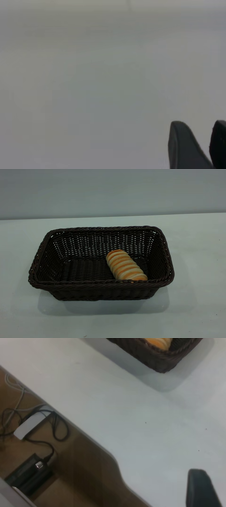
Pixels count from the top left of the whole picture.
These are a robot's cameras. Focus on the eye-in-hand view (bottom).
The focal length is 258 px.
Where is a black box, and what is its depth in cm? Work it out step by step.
Location: (30, 474)
Edge pixels: (19, 465), (39, 486)
Size in the image = sqrt((39 - 19)^2 + (486 - 465)^2) = 29 px
Real size: about 12.9 cm
Depth = focal length * real size / size in the image = 258 * 12.9 / 29 = 114.8 cm
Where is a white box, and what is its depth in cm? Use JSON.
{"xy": [30, 425], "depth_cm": 133.5}
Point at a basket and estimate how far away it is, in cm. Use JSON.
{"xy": [127, 338], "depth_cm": 44.3}
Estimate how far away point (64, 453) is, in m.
1.29
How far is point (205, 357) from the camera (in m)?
0.54
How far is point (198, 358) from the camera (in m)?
0.54
